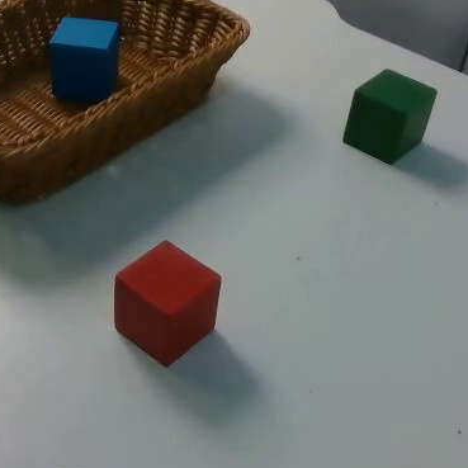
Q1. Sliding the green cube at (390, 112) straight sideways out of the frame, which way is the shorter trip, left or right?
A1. right

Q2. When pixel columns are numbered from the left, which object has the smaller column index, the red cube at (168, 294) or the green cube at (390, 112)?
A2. the red cube

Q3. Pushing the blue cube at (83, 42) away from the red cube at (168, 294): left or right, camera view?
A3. left

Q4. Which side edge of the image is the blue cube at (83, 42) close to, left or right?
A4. left

